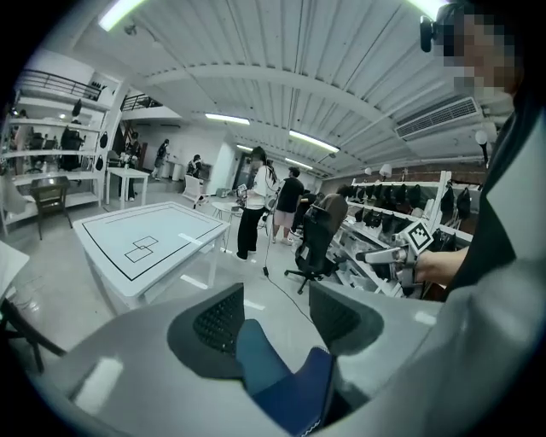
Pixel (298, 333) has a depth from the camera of ninety-nine centimetres.
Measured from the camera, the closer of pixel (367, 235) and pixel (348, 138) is pixel (367, 235).
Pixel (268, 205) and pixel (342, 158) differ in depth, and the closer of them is pixel (268, 205).
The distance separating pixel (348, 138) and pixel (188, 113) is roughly four hundred sixty-four centimetres.
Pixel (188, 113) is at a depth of two hundred eighty-eight centimetres.
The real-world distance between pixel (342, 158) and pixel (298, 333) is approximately four hundred thirty centimetres.
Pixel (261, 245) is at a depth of two hundred fifty centimetres.
